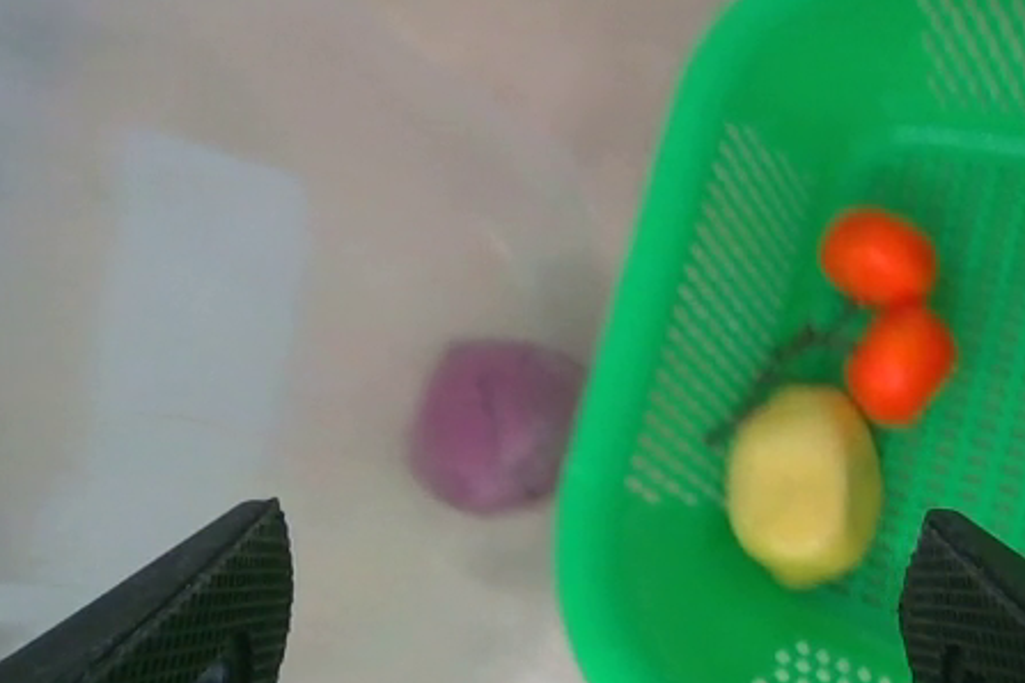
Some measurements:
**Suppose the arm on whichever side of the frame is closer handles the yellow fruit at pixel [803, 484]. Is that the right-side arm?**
Yes

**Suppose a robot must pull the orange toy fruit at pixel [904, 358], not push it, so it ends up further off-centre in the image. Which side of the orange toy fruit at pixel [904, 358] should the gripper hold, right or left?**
Right

